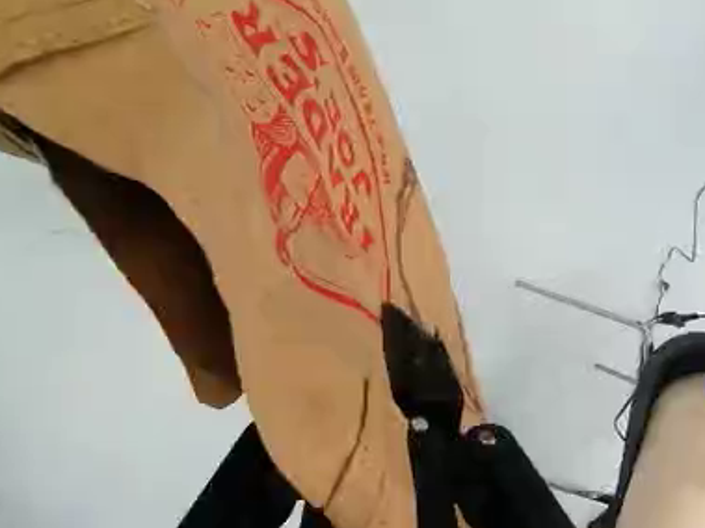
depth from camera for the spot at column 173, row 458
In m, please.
0.80
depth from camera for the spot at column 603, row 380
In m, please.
1.43
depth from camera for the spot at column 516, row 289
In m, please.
1.22
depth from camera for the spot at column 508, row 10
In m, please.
1.20
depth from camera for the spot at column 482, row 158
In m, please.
1.16
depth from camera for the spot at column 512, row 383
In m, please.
1.22
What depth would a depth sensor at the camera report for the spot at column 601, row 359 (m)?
1.42
